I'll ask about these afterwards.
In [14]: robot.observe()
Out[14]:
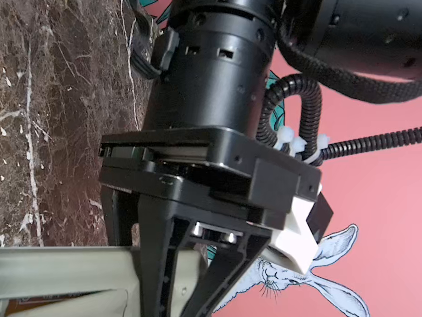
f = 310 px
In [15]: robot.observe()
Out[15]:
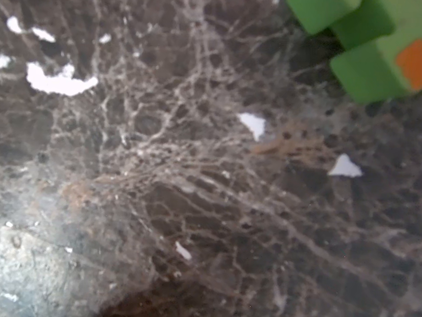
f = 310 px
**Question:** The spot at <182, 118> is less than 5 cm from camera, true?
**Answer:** nope

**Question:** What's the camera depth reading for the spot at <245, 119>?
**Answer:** 9.5 cm

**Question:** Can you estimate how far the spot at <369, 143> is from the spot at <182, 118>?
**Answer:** 5.2 cm

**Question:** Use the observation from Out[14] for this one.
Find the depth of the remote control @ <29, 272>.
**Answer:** 10.1 cm

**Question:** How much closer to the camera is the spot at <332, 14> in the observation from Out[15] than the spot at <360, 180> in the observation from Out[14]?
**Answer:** 64.3 cm

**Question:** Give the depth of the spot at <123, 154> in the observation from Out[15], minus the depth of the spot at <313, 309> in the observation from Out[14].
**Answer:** -59.5 cm

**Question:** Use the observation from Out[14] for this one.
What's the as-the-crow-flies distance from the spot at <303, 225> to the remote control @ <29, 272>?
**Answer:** 15.8 cm

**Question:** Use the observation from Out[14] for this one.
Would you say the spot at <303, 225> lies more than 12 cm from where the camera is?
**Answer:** yep

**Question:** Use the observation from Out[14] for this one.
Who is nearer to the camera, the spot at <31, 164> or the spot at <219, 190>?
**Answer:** the spot at <219, 190>

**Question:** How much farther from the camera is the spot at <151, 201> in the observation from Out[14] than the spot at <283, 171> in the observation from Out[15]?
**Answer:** 2.7 cm

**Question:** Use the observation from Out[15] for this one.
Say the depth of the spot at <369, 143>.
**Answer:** 10.3 cm

